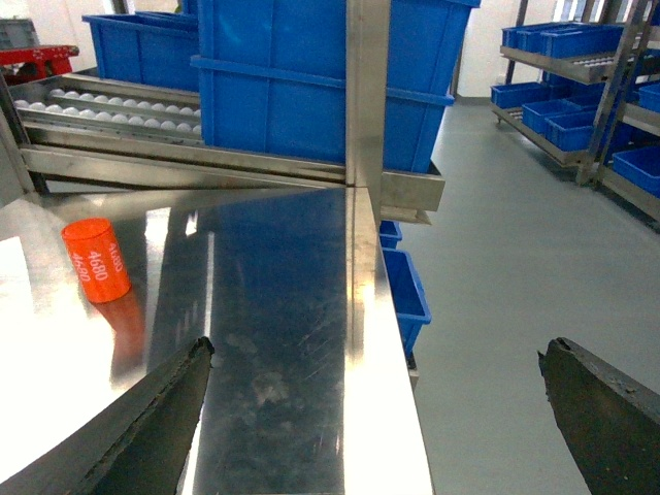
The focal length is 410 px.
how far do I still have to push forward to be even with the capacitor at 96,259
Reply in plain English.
Ignoring sideways offset, the capacitor at 96,259 is ahead of the fingertips along the tool axis by 11.5 inches.
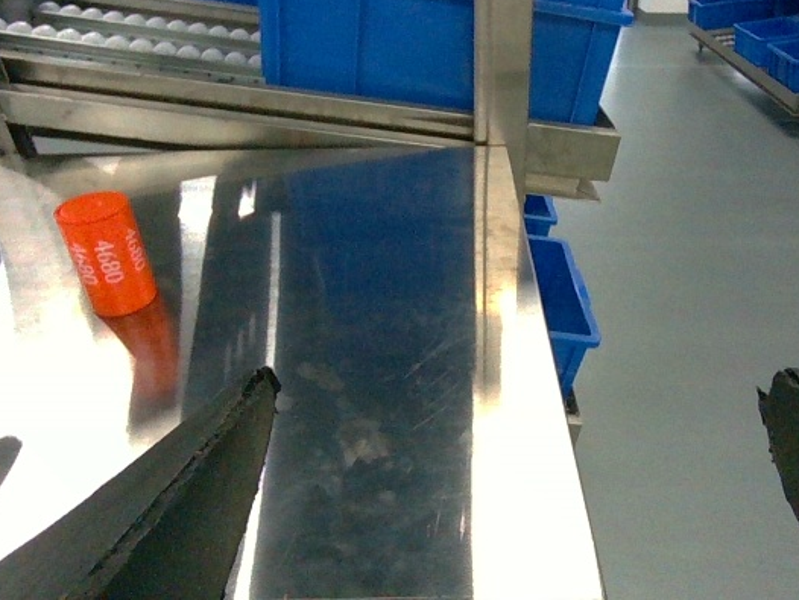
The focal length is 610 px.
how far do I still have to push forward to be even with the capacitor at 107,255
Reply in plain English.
Ignoring sideways offset, the capacitor at 107,255 is ahead of the fingertips along the tool axis by 11.5 inches.
